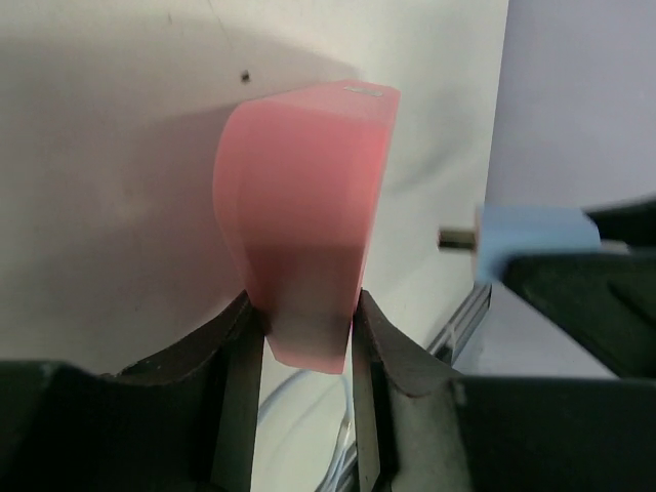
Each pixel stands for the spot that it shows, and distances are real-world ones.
dist the point at column 322, row 394 to the point at column 588, row 254? around 17.7 cm
The point at column 582, row 204 to the point at column 342, row 422, how far? around 41.7 cm
Find the distance between the point at column 417, row 235 and the point at column 224, row 366. around 26.9 cm
Give the depth of the point at column 342, row 422 relative to the camera. around 29.3 cm
If I'm looking through this camera, how far away is the point at column 417, row 235? around 33.3 cm
Tell me the distance from the camera to the point at column 322, row 394. around 25.8 cm
Guess how far the point at column 588, row 254 is from the lens. around 14.2 cm
What's the camera depth reading for the point at column 224, row 366? around 8.5 cm
